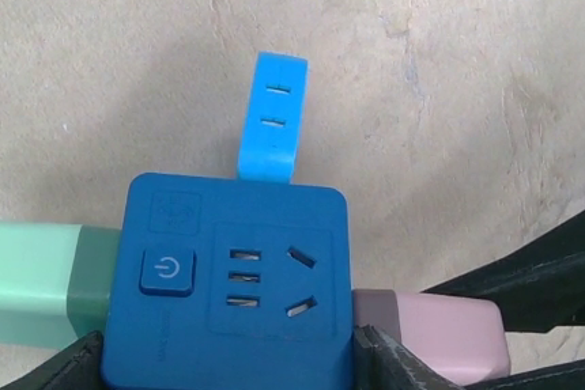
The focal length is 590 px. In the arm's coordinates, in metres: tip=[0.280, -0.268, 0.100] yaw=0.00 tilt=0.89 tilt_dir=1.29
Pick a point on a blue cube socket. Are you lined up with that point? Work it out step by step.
Blue cube socket: at (226, 363)
Where the gripper would land, going straight down: (238, 335)
Error right in the image ≈ -0.006 m
Error up in the image ≈ -0.004 m
Image right, in the arm's axes = (cos(yaw), sin(yaw)) = (cos(0.00), sin(0.00)) = (1.000, 0.000)
Image up, in the arm's axes = (-sin(yaw), cos(yaw)) = (0.000, 1.000)
Move = error right × image right + error up × image up = -0.006 × (1.000, 0.000) + (-0.004) × (0.000, 1.000) = (-0.006, -0.004) m
Target = tip + move = (0.280, -0.268) + (-0.006, -0.004) = (0.274, -0.272) m
Length of the move = √((-0.006)² + (-0.004)²) = 0.007 m
Lined up (within 0.02 m)? 0.007 < 0.02, so yes
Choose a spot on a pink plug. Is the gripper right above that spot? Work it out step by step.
Pink plug: at (446, 326)
Where the gripper would land, going straight down: (238, 335)
Error right in the image ≈ 0.057 m
Error up in the image ≈ 0.001 m
Image right, in the arm's axes = (cos(yaw), sin(yaw)) = (cos(0.00), sin(0.00)) = (1.000, 0.000)
Image up, in the arm's axes = (-sin(yaw), cos(yaw)) = (0.000, 1.000)
Move = error right × image right + error up × image up = 0.057 × (1.000, 0.000) + 0.001 × (0.000, 1.000) = (0.057, 0.001) m
Target = tip + move = (0.280, -0.268) + (0.057, 0.001) = (0.337, -0.267) m
Length of the move = √(0.057² + 0.001²) = 0.057 m
Lined up (within 0.02 m)? 0.057 ≥ 0.02, so no
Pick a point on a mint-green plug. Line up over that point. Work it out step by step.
Mint-green plug: at (30, 279)
Where the gripper would land, going straight down: (238, 335)
Error right in the image ≈ -0.050 m
Error up in the image ≈ 0.014 m
Image right, in the arm's axes = (cos(yaw), sin(yaw)) = (cos(0.00), sin(0.00)) = (1.000, 0.000)
Image up, in the arm's axes = (-sin(yaw), cos(yaw)) = (0.000, 1.000)
Move = error right × image right + error up × image up = -0.050 × (1.000, 0.000) + 0.014 × (0.000, 1.000) = (-0.050, 0.014) m
Target = tip + move = (0.280, -0.268) + (-0.050, 0.014) = (0.230, -0.254) m
Length of the move = √((-0.050)² + 0.014²) = 0.052 m
Lined up before the move (within 0.02 m)? 0.052 ≥ 0.02, so no
